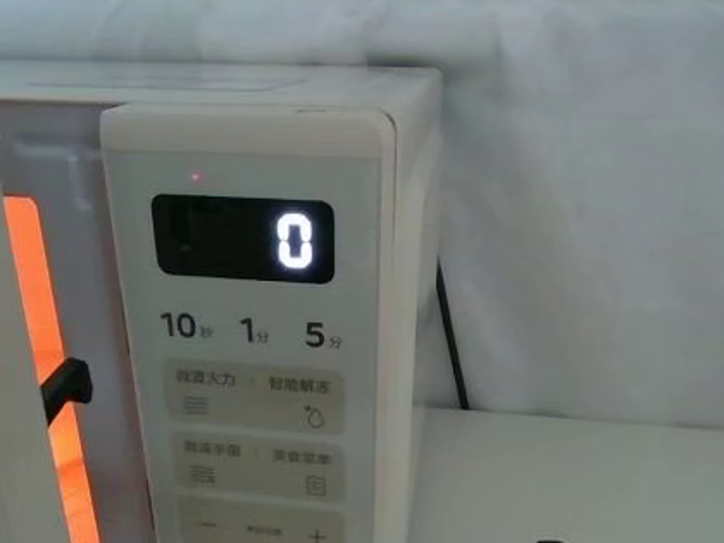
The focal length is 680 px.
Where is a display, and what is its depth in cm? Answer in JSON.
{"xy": [266, 240], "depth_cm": 18.9}
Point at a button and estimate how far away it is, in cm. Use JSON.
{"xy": [216, 524], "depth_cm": 23.3}
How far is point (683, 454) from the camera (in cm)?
48.1
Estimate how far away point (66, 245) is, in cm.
19.9
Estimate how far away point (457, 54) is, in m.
0.419
